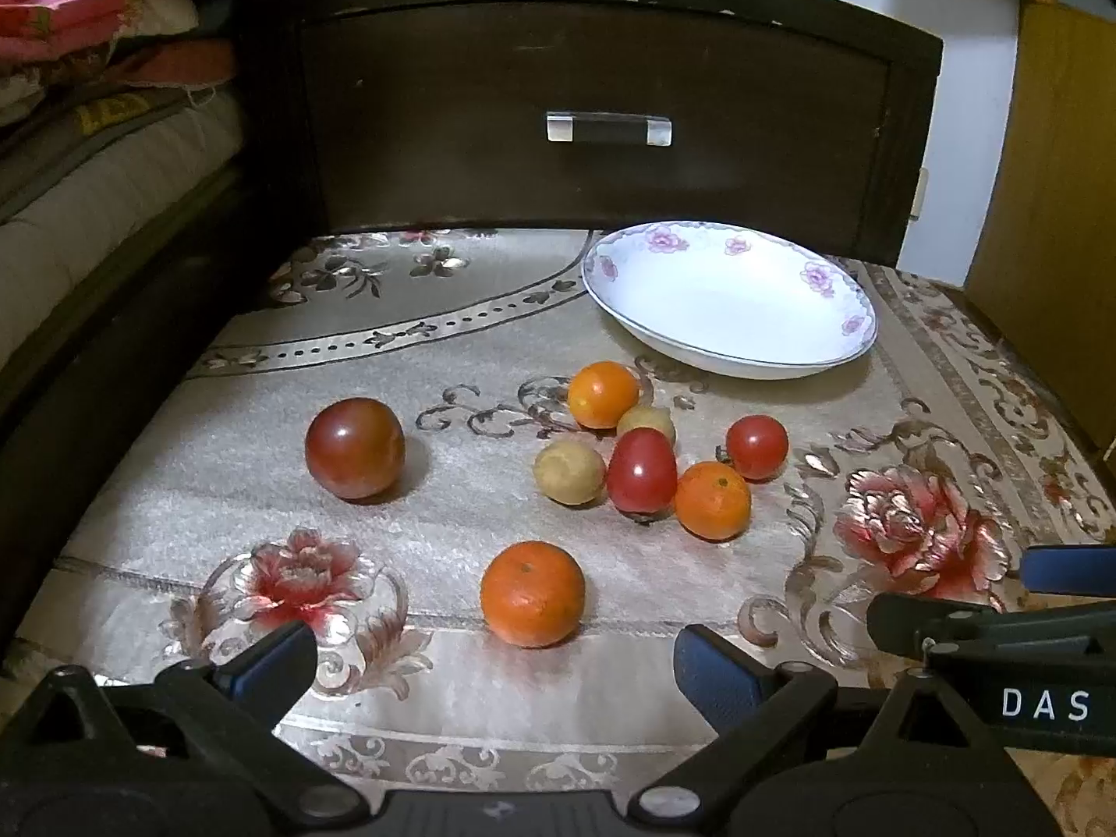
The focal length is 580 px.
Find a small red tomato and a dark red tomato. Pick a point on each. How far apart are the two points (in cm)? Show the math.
Small red tomato: at (641, 478), depth ≈ 21.5 cm
Dark red tomato: at (356, 443), depth ≈ 21.8 cm
Gap across the image ≈ 10.9 cm
Depth gap = 21.8 − 21.5 = 0.3 cm
Total distance = √(gap across the image² + depth gap²) = √(10.9² + 0.3²) = 10.9 cm
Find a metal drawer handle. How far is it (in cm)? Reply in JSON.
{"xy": [568, 126], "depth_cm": 34.5}
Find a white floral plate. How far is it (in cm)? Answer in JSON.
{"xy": [741, 303], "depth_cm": 33.5}
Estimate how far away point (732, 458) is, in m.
0.236
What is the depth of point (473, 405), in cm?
28.2
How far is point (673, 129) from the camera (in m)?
0.350
